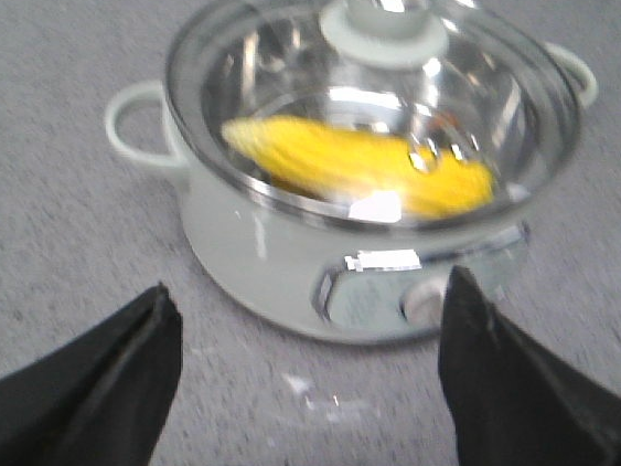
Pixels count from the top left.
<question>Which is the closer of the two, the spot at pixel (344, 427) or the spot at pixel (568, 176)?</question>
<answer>the spot at pixel (344, 427)</answer>
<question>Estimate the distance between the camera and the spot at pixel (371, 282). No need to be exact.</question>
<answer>263 millimeters</answer>
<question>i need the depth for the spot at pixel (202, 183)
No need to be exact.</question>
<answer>279 millimeters</answer>
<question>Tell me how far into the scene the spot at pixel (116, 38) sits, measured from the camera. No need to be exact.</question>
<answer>544 millimeters</answer>
